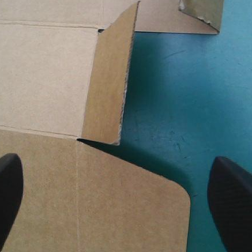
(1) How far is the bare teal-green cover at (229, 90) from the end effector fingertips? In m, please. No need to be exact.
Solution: 0.15
